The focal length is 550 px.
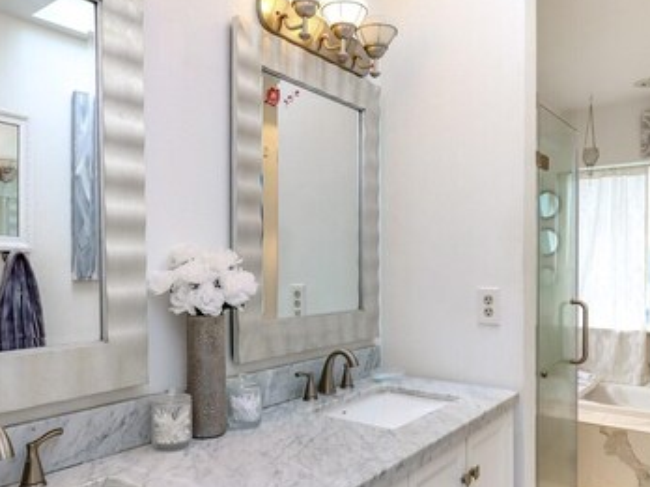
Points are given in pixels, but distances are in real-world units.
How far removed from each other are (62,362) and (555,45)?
9.62 feet

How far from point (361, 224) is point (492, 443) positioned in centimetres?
87

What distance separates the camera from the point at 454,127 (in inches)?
76.5

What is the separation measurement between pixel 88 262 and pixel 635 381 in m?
3.88

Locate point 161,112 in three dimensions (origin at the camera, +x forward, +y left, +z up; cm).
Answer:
(135, 39, 31)

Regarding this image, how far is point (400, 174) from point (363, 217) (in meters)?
0.22

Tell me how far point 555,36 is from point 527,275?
5.62 feet

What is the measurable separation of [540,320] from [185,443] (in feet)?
4.87

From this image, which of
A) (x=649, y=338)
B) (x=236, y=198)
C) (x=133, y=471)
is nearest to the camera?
(x=133, y=471)

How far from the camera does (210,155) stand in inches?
57.9

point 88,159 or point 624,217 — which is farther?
point 624,217

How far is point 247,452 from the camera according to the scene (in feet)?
3.78

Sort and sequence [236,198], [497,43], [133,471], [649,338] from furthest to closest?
1. [649,338]
2. [497,43]
3. [236,198]
4. [133,471]

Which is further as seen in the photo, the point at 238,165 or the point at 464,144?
the point at 464,144

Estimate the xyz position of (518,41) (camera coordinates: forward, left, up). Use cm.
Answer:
(182, -61, 63)

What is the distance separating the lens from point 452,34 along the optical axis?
1967 mm

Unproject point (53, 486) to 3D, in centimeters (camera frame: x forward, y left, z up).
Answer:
(97, 50, -45)

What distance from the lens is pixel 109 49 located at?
1.23 meters

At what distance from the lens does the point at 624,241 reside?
13.1ft

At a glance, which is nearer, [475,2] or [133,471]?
[133,471]

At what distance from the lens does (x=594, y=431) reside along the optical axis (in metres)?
3.07

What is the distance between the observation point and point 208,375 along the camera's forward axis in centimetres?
128

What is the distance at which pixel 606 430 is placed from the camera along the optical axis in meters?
3.04
